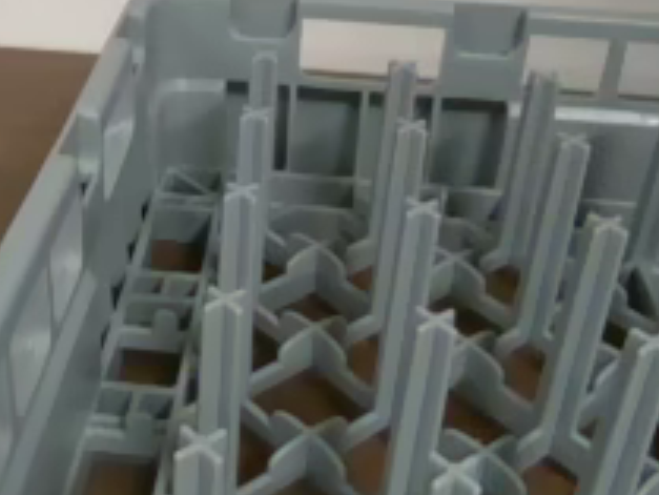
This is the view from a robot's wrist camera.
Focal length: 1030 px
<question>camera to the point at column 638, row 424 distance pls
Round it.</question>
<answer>About 28 centimeters.</answer>
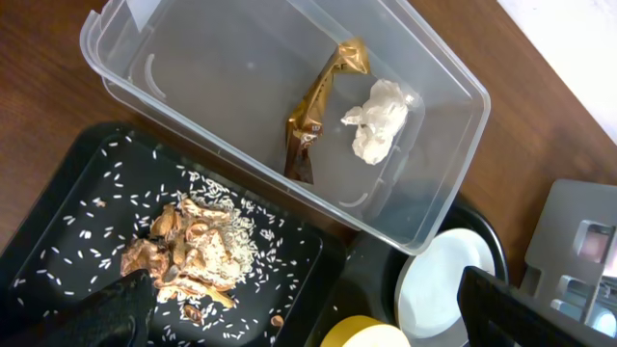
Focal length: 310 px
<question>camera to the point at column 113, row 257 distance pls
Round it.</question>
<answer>About 28 centimeters.</answer>
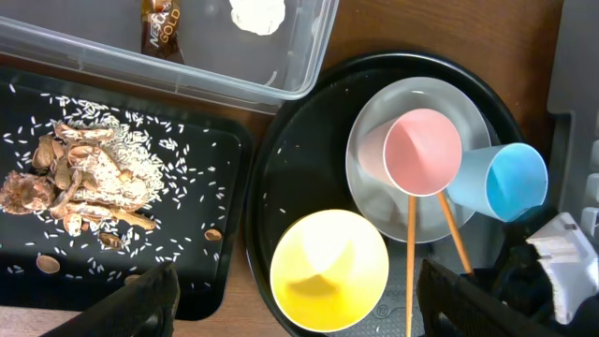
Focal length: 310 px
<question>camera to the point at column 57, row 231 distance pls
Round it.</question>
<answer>About 28 centimeters.</answer>
